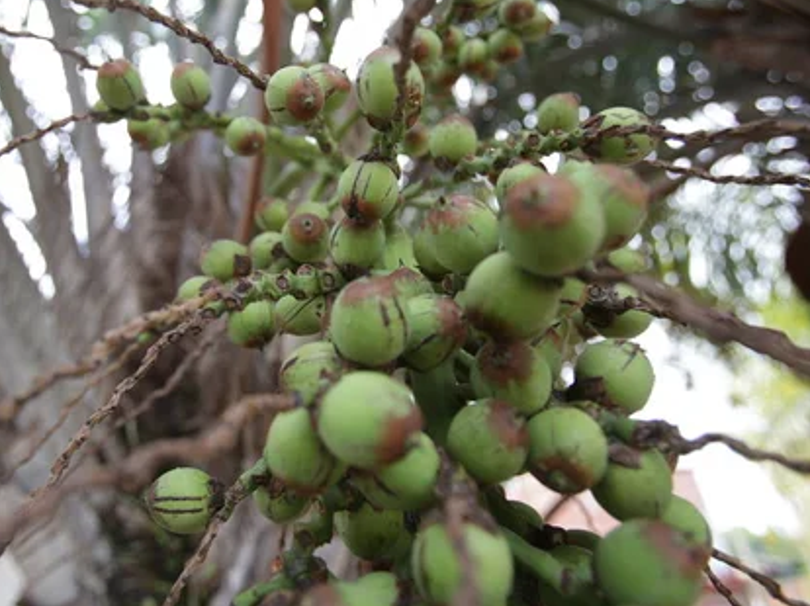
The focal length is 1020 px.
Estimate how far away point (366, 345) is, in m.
0.267
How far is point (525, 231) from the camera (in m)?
0.242
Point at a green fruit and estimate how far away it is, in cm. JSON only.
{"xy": [368, 419], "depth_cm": 24.7}
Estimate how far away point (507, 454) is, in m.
0.262
